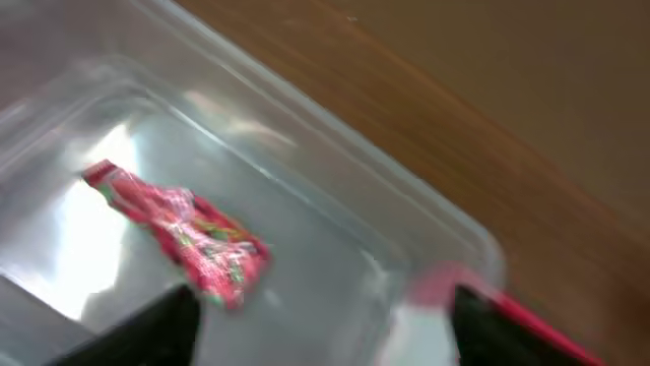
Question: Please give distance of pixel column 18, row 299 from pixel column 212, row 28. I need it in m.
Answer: Approx. 0.276 m

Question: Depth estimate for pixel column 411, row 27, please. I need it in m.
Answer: Approx. 0.376 m

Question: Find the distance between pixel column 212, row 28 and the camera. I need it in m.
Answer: Approx. 0.335 m

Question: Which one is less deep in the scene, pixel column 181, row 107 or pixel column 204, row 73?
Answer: Pixel column 204, row 73

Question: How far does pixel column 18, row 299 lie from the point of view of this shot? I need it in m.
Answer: Approx. 0.205 m

